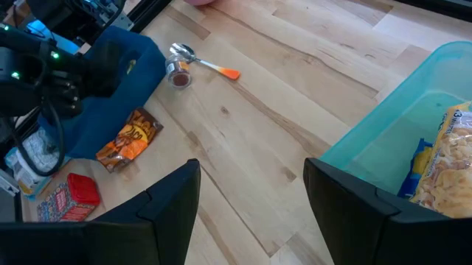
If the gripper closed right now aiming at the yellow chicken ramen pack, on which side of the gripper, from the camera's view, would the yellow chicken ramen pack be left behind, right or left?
Right.
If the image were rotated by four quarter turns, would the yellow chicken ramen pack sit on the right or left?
Right.
